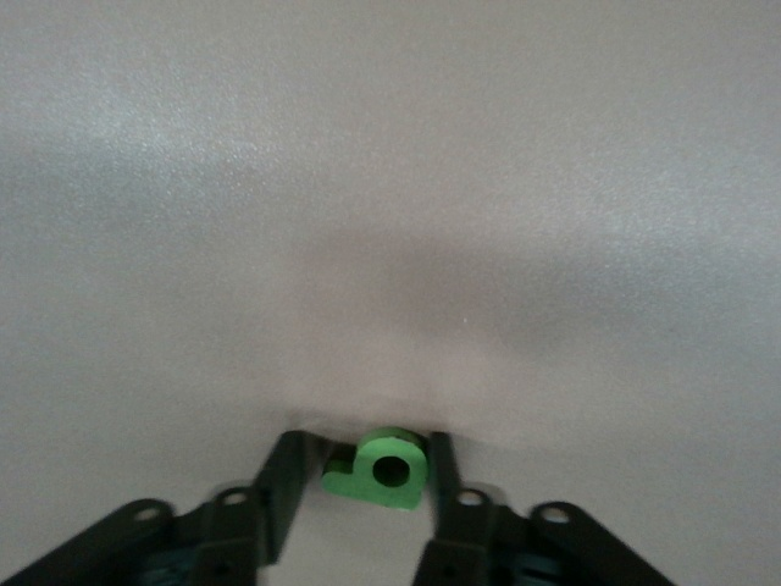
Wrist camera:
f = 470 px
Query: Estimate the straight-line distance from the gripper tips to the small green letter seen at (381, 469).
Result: 1.7 cm
